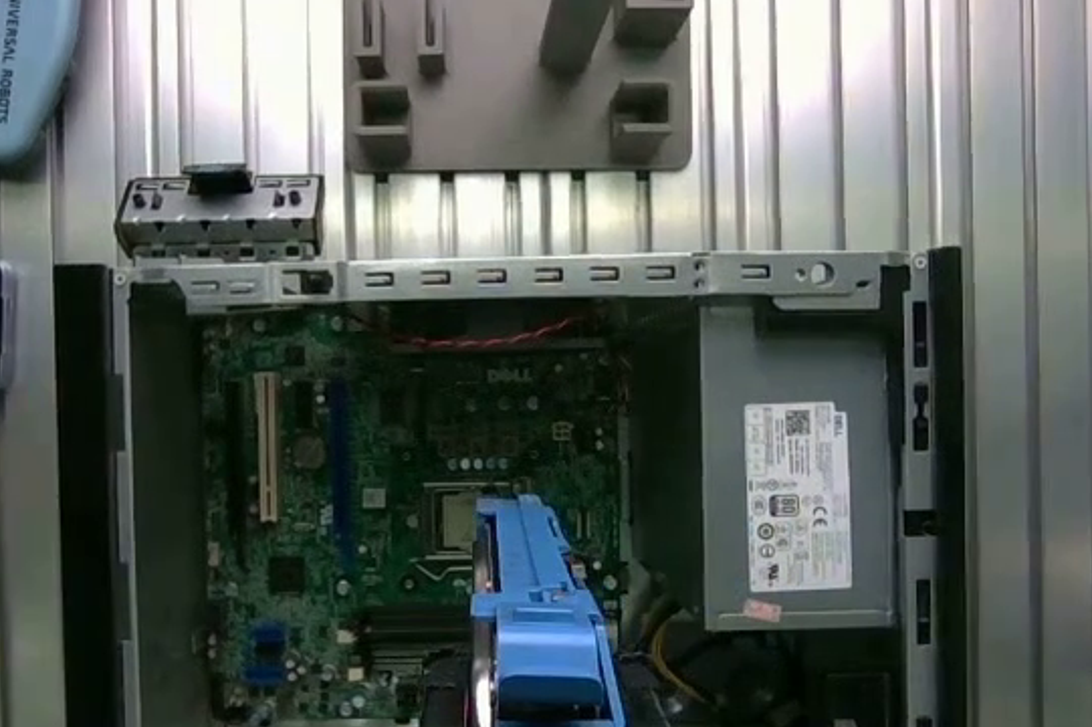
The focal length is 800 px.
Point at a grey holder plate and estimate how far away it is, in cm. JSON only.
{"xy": [527, 51], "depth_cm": 47.9}
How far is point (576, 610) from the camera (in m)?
0.15
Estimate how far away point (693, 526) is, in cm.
34.6
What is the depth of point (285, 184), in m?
0.36
